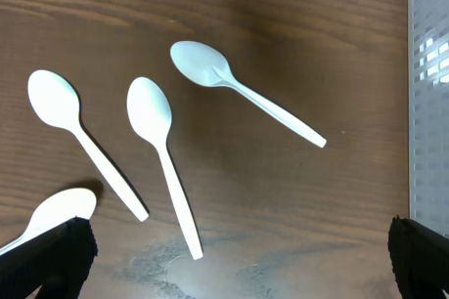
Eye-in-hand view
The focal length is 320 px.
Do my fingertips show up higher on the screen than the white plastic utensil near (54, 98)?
No.
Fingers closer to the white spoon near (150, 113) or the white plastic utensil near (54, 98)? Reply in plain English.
Checking the white plastic utensil near (54, 98) against the white spoon near (150, 113), the one nearer my gripper is the white spoon.
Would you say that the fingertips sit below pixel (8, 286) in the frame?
No.
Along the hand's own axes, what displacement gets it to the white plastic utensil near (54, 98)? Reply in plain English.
In the end effector's own frame, reaching the white plastic utensil near (54, 98) takes a move of 16.5 cm left, 3.2 cm down and 19.4 cm forward.
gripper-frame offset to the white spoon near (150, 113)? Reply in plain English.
The fingertips will meet the white spoon near (150, 113) after a gripper-frame move of 7.8 cm left, 4.5 cm down and 18.9 cm forward.
